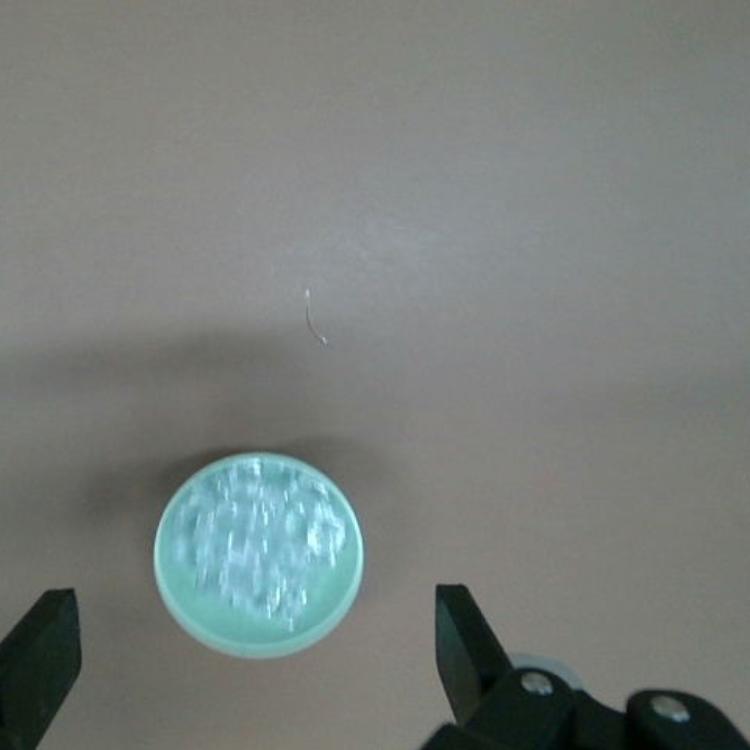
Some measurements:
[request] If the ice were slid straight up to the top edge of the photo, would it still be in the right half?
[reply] no
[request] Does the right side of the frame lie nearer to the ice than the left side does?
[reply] no
